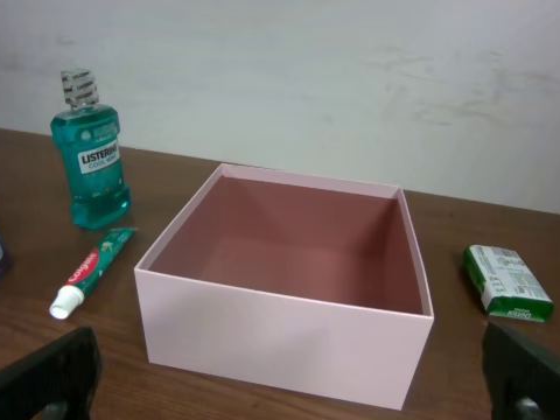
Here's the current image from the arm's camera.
Query: Give me the depth of the teal bottle at 88,158.
Result: About 41.5 cm.
Query: Find out if the container at 284,336 is farther than 15 cm from the camera
Result: yes
Query: Tell me the distance from the camera to point 550,96.
Result: 50.3 cm from the camera.
Query: Quick one: point 75,273 or point 275,152, which is farther out from the camera?
Result: It's point 275,152.
Query: From where this photo was taken, how far away is point 553,239?
Result: Maybe 50.2 cm.
Query: Point 405,236 — depth?
Result: Roughly 32.3 cm.
Query: Give the depth of point 60,139 relative to the camera.
Result: About 39.8 cm.
